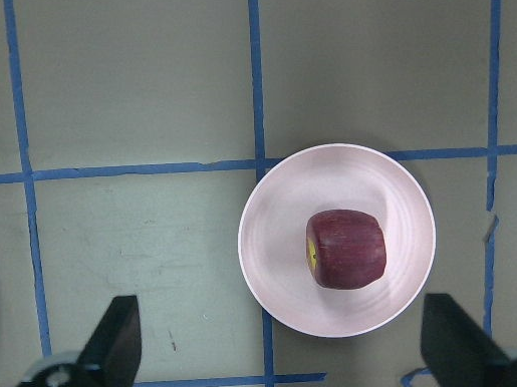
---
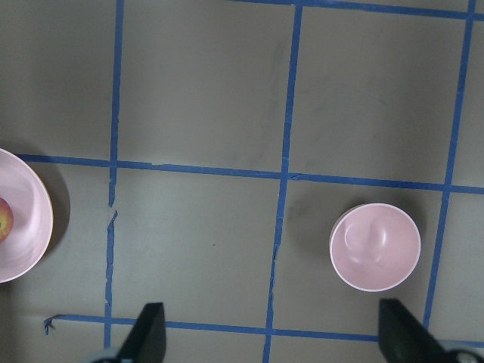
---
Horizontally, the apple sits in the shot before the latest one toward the right.
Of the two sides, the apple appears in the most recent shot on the left.
